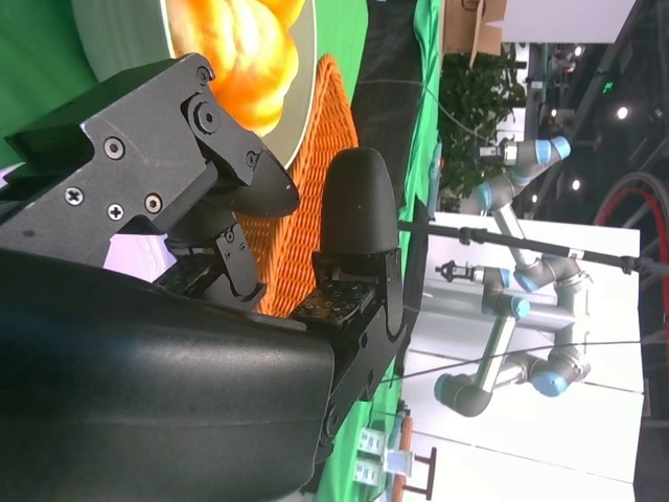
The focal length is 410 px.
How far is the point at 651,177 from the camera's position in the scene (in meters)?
3.593

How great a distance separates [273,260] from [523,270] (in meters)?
1.468

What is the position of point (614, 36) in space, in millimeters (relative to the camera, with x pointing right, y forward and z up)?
(1484, 2172, 1157)

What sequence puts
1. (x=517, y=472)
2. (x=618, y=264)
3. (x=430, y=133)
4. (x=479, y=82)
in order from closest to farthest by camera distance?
(x=618, y=264) < (x=430, y=133) < (x=517, y=472) < (x=479, y=82)

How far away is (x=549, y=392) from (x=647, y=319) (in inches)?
103.82

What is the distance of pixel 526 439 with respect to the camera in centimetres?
164.8

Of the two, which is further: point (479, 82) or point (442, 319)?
point (479, 82)

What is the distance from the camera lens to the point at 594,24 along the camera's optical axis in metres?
2.114

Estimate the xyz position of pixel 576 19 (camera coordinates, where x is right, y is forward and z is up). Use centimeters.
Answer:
(123.7, 209.6, 120.5)

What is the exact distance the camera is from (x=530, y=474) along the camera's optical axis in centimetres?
161.8

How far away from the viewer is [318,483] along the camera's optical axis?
0.774 m

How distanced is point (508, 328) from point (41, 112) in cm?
138.3

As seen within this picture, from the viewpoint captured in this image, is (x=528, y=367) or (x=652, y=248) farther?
(x=652, y=248)

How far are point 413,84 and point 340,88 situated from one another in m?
0.693

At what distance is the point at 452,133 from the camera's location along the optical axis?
3598 mm

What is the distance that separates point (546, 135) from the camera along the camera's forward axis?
200.48 inches

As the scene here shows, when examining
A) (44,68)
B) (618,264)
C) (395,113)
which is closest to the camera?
(44,68)

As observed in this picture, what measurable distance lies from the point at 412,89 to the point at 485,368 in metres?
0.913

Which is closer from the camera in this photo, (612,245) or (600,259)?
(600,259)

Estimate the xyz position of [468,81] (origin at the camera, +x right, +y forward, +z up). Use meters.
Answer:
(1.114, 3.480, 1.457)

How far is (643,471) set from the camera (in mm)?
3145

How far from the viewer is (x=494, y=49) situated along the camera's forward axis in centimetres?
204.0

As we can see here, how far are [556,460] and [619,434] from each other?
10.28 inches
